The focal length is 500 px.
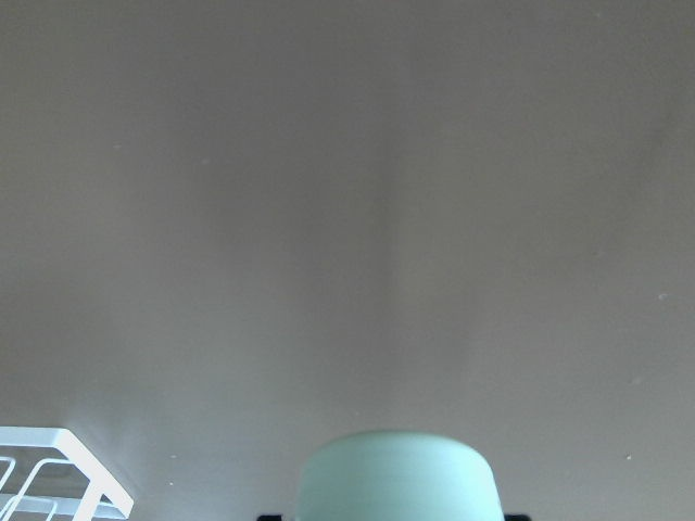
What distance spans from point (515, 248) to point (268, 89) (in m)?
0.132

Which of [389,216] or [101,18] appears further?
[389,216]

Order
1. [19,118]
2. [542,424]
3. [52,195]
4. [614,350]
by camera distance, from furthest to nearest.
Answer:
[542,424] > [614,350] > [52,195] > [19,118]

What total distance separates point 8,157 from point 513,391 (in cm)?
30.0

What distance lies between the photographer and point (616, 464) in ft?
1.126

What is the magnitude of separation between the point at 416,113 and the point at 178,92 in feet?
0.321

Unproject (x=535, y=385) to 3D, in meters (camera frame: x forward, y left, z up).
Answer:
(0.299, -0.112, -0.076)

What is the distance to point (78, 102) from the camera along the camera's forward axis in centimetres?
21.5

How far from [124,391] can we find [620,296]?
1.051ft

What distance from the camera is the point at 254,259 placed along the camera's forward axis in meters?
0.260

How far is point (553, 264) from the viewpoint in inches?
9.48

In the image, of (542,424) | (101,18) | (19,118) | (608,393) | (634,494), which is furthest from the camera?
(634,494)

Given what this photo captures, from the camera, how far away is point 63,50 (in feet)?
0.660

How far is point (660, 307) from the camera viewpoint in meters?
0.250

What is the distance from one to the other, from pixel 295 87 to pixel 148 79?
0.201 ft

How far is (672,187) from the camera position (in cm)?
20.8

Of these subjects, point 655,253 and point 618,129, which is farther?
point 655,253

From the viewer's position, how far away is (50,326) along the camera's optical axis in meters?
0.318

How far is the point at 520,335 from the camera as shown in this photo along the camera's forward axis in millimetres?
274

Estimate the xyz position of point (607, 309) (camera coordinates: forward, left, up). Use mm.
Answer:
(255, -131, -26)

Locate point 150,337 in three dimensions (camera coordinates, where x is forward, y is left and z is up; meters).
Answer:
(0.312, 0.123, -0.049)

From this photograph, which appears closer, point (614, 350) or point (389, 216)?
point (389, 216)

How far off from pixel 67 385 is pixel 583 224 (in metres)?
0.351
